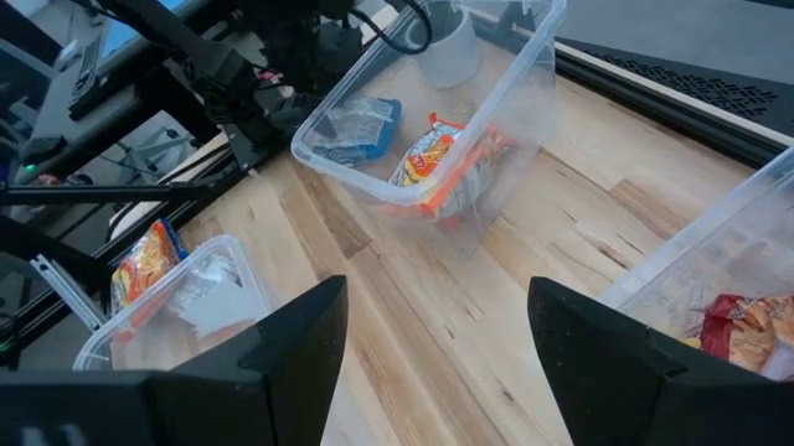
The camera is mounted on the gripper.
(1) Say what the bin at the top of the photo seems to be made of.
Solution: It seems to be made of clear plastic.
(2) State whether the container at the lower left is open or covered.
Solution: Open at the top
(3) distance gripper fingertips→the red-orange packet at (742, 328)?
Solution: around 181 mm
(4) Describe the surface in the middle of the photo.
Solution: It is a light wooden surface with a pattern of planks and some darker streaks.
